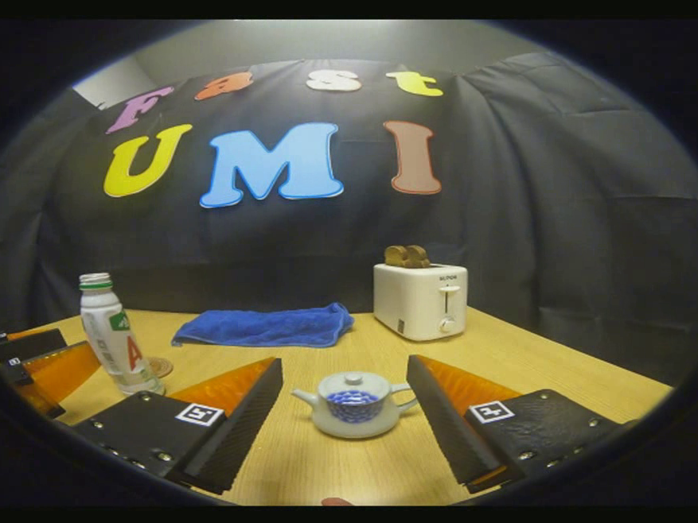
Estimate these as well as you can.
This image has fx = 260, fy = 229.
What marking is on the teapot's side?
A blue pattern
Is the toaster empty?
No, there is bread sticking out of the toaster.
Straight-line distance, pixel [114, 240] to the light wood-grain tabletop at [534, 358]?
1056mm
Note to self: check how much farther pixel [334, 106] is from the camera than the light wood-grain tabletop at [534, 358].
348mm
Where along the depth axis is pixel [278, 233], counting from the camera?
602mm
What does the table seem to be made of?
Light wood
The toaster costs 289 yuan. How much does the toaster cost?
The toaster costs 289 yuan.
